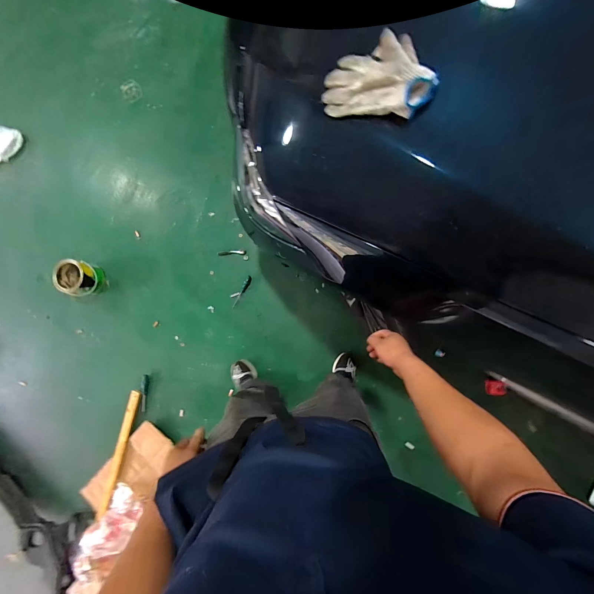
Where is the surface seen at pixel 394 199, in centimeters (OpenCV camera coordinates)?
(20.6, -20.6, 60.6)

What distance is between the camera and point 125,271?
1526 mm

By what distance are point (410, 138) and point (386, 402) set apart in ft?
3.608

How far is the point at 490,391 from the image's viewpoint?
1290 mm

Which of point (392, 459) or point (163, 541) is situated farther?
point (392, 459)

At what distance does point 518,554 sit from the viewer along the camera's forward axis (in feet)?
0.701

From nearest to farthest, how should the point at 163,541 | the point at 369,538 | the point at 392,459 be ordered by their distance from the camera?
the point at 369,538 < the point at 163,541 < the point at 392,459

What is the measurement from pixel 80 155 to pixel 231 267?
1100 mm

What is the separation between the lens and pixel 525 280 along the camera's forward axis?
50.2 centimetres

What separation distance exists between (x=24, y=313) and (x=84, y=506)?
106.3 cm

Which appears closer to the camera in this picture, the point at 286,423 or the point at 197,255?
the point at 286,423

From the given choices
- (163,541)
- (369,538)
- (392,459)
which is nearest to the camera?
(369,538)

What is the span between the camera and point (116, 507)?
4.527 feet

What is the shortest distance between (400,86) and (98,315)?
5.532ft

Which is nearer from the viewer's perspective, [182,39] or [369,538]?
[369,538]

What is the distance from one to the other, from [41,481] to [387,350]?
1882 mm

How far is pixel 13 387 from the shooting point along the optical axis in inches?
59.80

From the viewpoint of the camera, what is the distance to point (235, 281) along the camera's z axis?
1.458 m

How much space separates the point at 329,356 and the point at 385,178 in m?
0.937

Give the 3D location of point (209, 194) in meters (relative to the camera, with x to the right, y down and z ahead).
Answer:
(-0.451, -0.531, 1.482)

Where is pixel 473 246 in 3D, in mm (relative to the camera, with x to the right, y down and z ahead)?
(324, -93, 527)

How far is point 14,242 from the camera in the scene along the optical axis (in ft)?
5.398

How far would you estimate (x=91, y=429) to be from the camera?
1.526 metres
